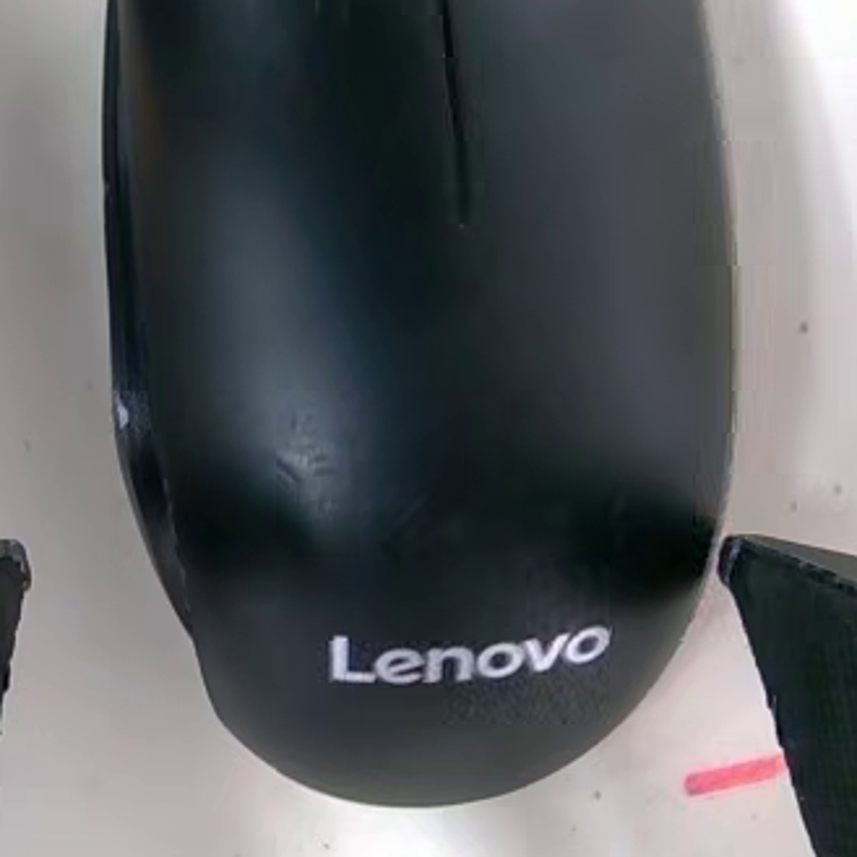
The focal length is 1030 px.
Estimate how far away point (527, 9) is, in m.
0.091
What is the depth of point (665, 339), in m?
0.094
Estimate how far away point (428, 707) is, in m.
0.094
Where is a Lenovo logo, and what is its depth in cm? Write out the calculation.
Pixel: (532, 657)
Opposite edges: (329, 662), (604, 653)
Size in the image = sqrt((604 - 329)^2 + (662 - 653)^2) = 275 px
Physical size ≈ 2.6 cm
Depth = focal length * physical size / size in the image = 1030 * 2.6 / 275 = 9.7 cm
